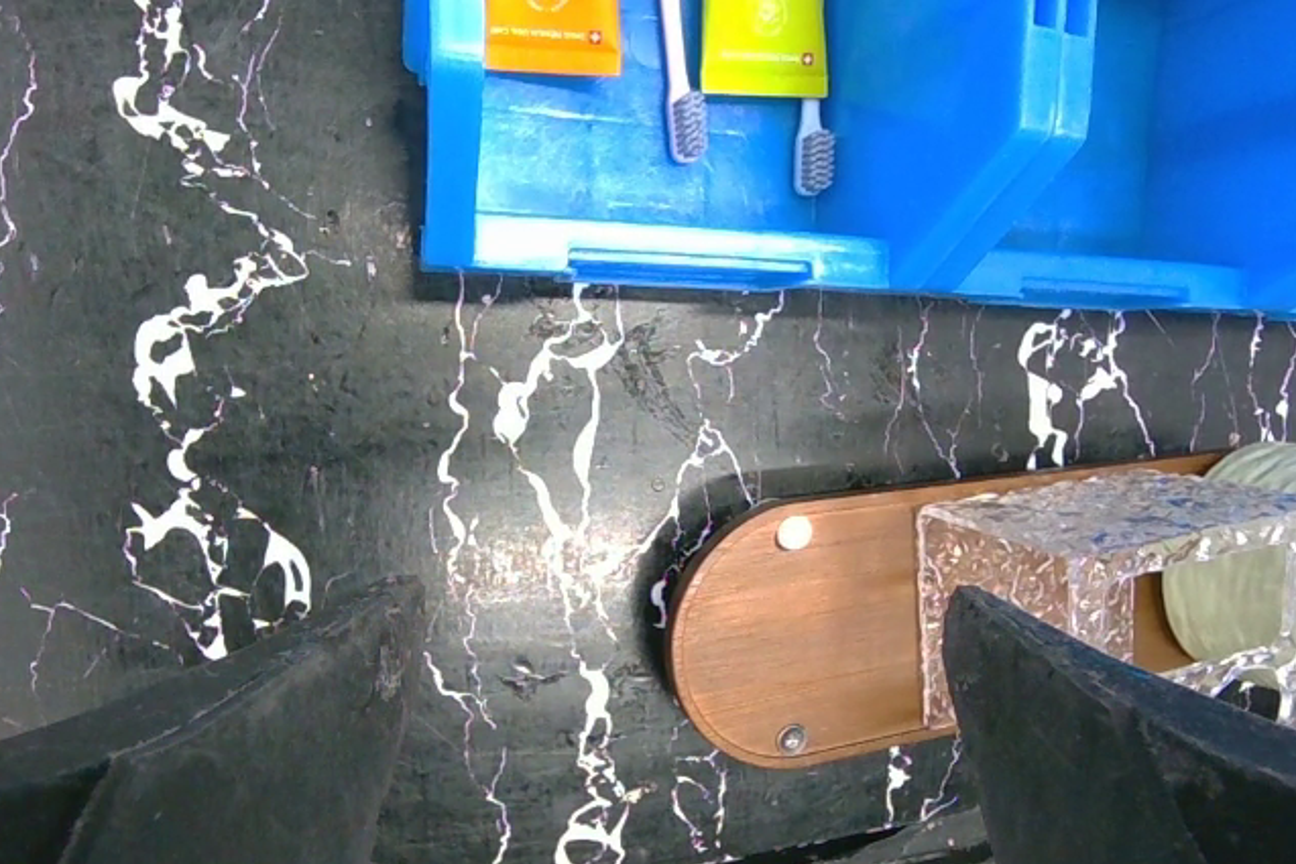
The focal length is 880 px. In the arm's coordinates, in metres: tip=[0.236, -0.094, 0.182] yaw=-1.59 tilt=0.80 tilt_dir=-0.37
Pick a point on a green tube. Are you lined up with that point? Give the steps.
Green tube: pixel (766, 59)
Going straight down, the gripper lands at: (526, 483)
Error right in the picture ≈ 0.079 m
Error up in the picture ≈ 0.142 m
Picture right, in the arm's axes = (cos(yaw), sin(yaw)) = (cos(-1.59), sin(-1.59)) = (-0.019, -1.000)
Picture up, in the arm's axes = (-sin(yaw), cos(yaw)) = (1.000, -0.019)
Move = error right * picture right + error up * picture up = 0.079 * (-0.019, -1.000) + 0.142 * (1.000, -0.019) = (0.140, -0.082) m
Goal = tip + move = (0.236, -0.094) + (0.140, -0.082) = (0.376, -0.176) m
Length of the move = sqrt(0.140^2 + (-0.082)^2) = 0.162 m
Lined up (within 0.02 m)? 0.162 >= 0.02, so no
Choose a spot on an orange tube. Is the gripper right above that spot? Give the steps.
Orange tube: pixel (546, 49)
Going straight down, the gripper lands at: (526, 483)
Error right in the picture ≈ 0.006 m
Error up in the picture ≈ 0.137 m
Picture right, in the arm's axes = (cos(yaw), sin(yaw)) = (cos(-1.59), sin(-1.59)) = (-0.019, -1.000)
Picture up, in the arm's axes = (-sin(yaw), cos(yaw)) = (1.000, -0.019)
Move = error right * picture right + error up * picture up = 0.006 * (-0.019, -1.000) + 0.137 * (1.000, -0.019) = (0.137, -0.009) m
Goal = tip + move = (0.236, -0.094) + (0.137, -0.009) = (0.373, -0.103) m
Length of the move = sqrt(0.137^2 + (-0.009)^2) = 0.137 m
Lined up (within 0.02 m)? 0.137 >= 0.02, so no
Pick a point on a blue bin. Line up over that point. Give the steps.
Blue bin: pixel (971, 59)
Going straight down, the gripper lands at: (526, 483)
Error right in the picture ≈ 0.107 m
Error up in the picture ≈ 0.122 m
Picture right, in the arm's axes = (cos(yaw), sin(yaw)) = (cos(-1.59), sin(-1.59)) = (-0.019, -1.000)
Picture up, in the arm's axes = (-sin(yaw), cos(yaw)) = (1.000, -0.019)
Move = error right * picture right + error up * picture up = 0.107 * (-0.019, -1.000) + 0.122 * (1.000, -0.019) = (0.120, -0.109) m
Goal = tip + move = (0.236, -0.094) + (0.120, -0.109) = (0.356, -0.203) m
Length of the move = sqrt(0.120^2 + (-0.109)^2) = 0.162 m
Lined up before the move (within 0.02 m)? 0.162 >= 0.02, so no
